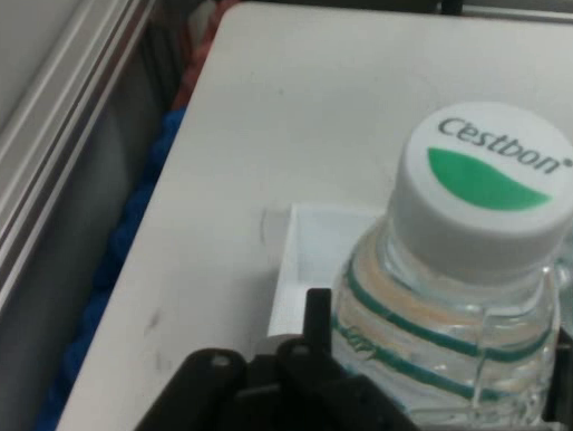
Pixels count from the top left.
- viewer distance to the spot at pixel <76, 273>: 0.76 m
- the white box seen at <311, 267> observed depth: 0.53 m
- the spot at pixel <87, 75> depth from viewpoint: 0.70 m
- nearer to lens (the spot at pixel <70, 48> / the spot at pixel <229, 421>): the spot at pixel <229, 421>
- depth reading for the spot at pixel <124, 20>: 0.77 m
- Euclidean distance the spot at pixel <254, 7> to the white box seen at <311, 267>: 0.35 m
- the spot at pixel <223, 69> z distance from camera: 0.69 m
